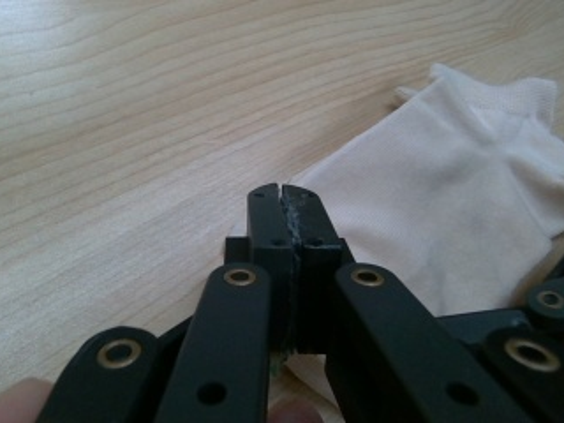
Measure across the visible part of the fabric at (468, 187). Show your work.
Physical span ≈ 8.9 cm
Edges: (401, 108), (534, 265)
Span in the image = √((534 − 401)² + (265 − 108)²) = 206 px
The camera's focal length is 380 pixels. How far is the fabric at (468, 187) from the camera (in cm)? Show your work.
Distance from the camera = focal length × physical span / span in the image = 380 × 8.9 / 206 = 16.4 cm
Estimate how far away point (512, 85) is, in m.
0.21
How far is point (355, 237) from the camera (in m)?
0.14
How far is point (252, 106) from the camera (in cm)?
15.2
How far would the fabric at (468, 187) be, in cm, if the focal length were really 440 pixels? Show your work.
Distance from the camera = focal length × physical span / span in the image = 440 × 8.9 / 206 = 19.0 cm
